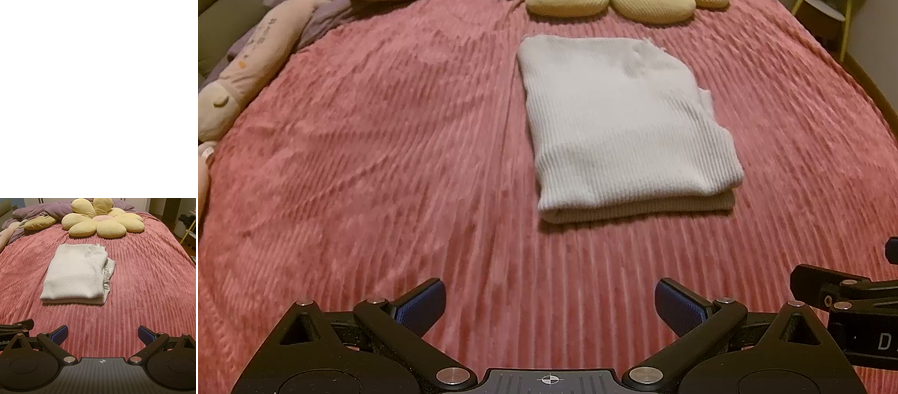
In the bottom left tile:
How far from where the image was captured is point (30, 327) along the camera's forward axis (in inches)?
6.37

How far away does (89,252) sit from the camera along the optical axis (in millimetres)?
402

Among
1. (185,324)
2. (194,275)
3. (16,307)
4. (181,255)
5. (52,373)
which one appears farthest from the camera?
(181,255)

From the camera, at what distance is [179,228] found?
148.0 centimetres

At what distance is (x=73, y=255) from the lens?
0.404 metres

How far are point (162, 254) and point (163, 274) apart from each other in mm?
139

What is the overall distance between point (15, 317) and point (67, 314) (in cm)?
19.1

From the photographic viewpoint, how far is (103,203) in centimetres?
58.8

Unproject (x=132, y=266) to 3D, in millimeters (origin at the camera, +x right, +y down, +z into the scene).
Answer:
(126, -109, 391)

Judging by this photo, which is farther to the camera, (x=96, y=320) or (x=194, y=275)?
(x=194, y=275)

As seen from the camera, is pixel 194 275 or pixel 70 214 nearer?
pixel 194 275

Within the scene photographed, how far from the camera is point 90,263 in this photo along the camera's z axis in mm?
354

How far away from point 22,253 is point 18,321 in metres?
0.455

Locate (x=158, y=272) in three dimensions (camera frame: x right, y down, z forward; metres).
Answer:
(0.221, -0.088, 0.363)

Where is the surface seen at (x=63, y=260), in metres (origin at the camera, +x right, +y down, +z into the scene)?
(-0.121, -0.126, 0.373)

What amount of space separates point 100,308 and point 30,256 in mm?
482

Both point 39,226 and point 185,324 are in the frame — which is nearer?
point 185,324

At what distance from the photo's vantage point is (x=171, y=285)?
1.066 feet

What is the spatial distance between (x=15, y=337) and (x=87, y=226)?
0.604 m

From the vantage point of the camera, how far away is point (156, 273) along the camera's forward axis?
0.358 metres

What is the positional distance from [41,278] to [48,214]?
2.298 ft

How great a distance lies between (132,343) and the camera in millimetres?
244

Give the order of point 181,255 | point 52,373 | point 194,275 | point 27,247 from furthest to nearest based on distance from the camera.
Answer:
point 27,247, point 181,255, point 194,275, point 52,373
